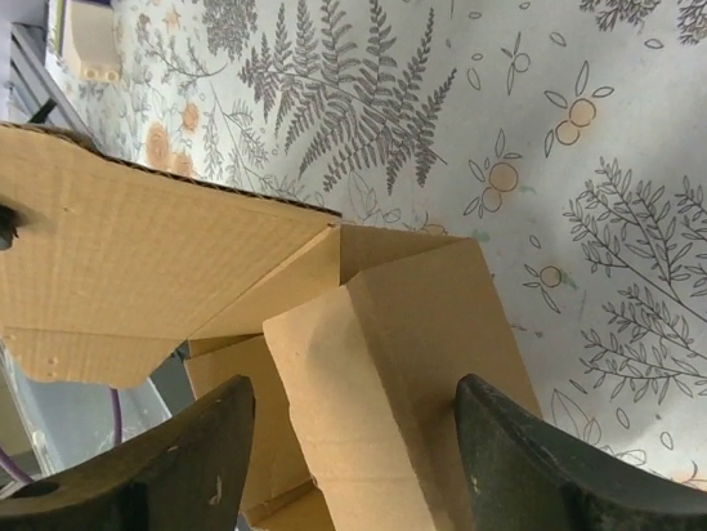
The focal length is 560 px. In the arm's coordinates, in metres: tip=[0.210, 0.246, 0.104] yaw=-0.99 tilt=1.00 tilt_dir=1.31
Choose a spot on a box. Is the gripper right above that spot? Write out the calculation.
Box: at (349, 312)
Going straight down, the gripper lands at: (356, 383)
Offset right in the picture ≈ 0.001 m
Offset up in the picture ≈ 0.020 m
Picture right, in the arm's axes = (cos(yaw), sin(yaw)) = (cos(-0.99), sin(-0.99)) = (0.549, -0.836)
Picture up, in the arm's axes = (-sin(yaw), cos(yaw)) = (0.836, 0.549)
Move = offset right * picture right + offset up * picture up = 0.001 * (0.549, -0.836) + 0.020 * (0.836, 0.549) = (0.017, 0.010) m
Target = tip + move = (0.210, 0.246) + (0.017, 0.010) = (0.227, 0.256) m
Distance to move = sqrt(0.017^2 + 0.010^2) = 0.01972 m
Lined up (within 0.02 m)? 0.01972 < 0.02, so yes
